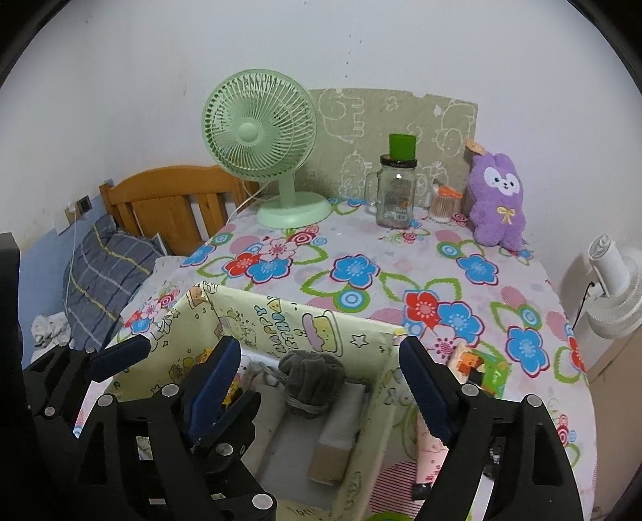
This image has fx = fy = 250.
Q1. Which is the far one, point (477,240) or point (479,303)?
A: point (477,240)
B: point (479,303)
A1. A: point (477,240)

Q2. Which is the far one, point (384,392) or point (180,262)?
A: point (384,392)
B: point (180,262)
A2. B: point (180,262)

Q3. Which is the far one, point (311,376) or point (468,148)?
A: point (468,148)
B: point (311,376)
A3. A: point (468,148)

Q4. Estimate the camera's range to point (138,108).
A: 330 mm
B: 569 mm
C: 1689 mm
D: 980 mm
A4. B: 569 mm

